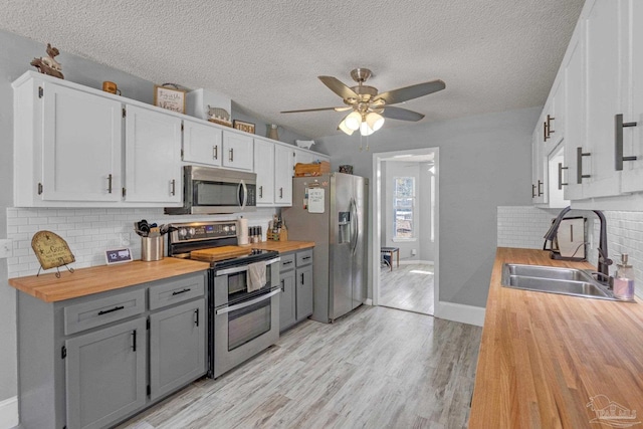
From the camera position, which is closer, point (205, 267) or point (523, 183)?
point (205, 267)

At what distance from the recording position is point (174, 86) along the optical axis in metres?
2.70

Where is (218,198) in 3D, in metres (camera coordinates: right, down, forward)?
(-0.96, -0.15, 2.90)

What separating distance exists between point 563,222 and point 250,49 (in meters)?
2.83

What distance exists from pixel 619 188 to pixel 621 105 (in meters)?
0.22

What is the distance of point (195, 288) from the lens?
2334 mm

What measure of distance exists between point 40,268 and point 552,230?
350 cm

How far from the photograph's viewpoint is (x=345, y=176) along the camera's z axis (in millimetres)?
3816

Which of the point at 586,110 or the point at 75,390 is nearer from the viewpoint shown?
the point at 586,110

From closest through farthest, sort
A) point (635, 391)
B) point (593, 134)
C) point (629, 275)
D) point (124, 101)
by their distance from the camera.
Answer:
1. point (635, 391)
2. point (593, 134)
3. point (629, 275)
4. point (124, 101)

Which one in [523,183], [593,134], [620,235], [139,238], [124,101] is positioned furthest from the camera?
[523,183]

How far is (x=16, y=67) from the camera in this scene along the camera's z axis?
6.55 ft

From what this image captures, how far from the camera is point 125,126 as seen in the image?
223 cm

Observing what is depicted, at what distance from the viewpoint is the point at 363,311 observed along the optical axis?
13.5 feet

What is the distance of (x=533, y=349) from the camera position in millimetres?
1059

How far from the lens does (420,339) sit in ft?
10.8

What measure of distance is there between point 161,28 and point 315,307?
3.06 meters

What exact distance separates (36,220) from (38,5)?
4.21 ft

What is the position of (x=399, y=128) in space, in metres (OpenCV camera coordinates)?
(1.04, -1.15, 4.16)

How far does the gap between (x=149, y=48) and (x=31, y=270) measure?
167 centimetres

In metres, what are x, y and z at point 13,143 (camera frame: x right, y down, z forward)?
(-1.96, -0.45, 1.98)

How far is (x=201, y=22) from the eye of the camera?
1870mm

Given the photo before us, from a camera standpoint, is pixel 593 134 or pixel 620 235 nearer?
pixel 593 134
